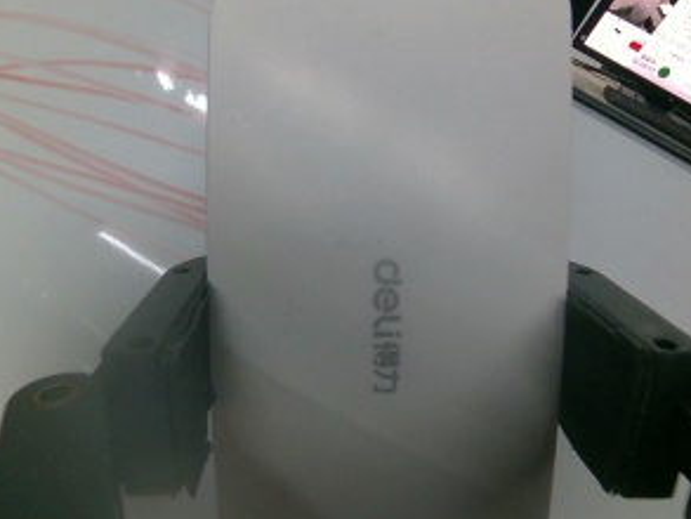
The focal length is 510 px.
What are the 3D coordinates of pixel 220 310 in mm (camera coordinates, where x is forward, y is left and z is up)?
(85, 21, -8)

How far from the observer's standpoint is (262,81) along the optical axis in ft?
0.270

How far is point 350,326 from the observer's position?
0.274 ft

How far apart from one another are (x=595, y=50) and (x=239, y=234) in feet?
5.079

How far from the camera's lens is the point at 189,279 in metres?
0.087

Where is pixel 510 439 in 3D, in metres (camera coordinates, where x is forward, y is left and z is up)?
(0.086, -0.027, -0.030)

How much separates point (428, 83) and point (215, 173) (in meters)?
0.037

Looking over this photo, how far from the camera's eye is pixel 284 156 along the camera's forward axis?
8.2cm

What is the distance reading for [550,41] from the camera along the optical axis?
8.1 centimetres

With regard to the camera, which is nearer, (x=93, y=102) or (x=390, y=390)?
(x=390, y=390)

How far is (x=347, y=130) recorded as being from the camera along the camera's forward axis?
0.081m

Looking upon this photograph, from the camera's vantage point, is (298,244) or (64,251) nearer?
(298,244)

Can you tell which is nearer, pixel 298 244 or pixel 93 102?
pixel 298 244

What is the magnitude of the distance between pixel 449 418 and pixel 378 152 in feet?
0.147

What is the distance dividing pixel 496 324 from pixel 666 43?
1542 millimetres

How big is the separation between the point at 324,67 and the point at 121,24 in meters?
0.089

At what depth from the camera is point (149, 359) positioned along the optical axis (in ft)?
0.220

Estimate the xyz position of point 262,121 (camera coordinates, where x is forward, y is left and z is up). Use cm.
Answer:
(8.2, 1.3, 2.2)

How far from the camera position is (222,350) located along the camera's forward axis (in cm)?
8.5

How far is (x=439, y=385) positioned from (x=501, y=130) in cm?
4.2

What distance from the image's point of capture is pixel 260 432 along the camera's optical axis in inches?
3.38
